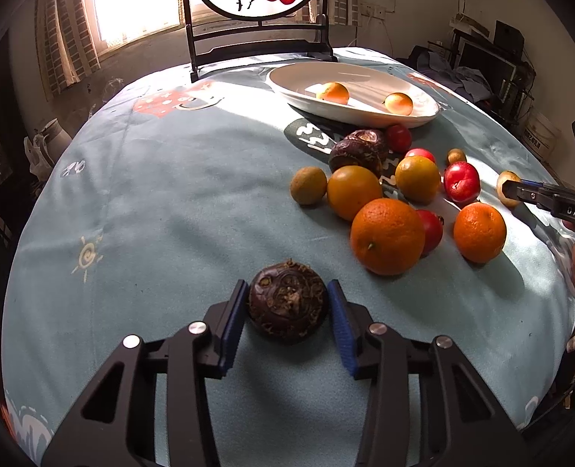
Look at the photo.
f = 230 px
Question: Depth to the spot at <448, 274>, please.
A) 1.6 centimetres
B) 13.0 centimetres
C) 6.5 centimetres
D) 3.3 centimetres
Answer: B

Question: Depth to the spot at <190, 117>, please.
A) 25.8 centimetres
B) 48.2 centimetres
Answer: A

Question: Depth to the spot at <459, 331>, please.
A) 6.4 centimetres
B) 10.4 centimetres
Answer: B

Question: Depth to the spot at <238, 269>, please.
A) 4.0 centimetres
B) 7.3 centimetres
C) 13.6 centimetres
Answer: C

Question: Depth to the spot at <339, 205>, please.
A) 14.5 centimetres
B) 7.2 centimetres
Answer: A

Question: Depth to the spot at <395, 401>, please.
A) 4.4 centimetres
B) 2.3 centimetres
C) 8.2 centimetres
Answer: A

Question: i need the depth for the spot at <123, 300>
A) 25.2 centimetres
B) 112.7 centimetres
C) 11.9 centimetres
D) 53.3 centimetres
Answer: C

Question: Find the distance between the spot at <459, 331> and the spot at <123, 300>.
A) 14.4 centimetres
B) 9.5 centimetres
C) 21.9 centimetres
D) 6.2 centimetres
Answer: C

